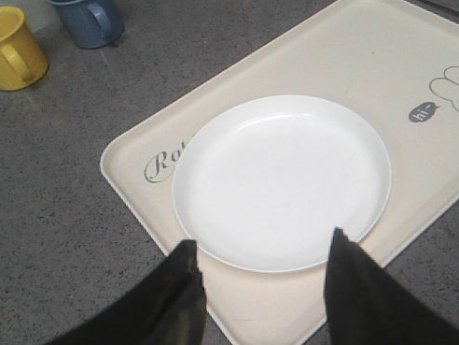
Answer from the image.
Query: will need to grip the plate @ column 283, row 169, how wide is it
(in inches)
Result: About 7.2 inches.
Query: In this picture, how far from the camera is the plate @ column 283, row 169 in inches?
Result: About 16.0 inches.
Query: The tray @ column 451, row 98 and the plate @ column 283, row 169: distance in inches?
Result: About 6.9 inches.
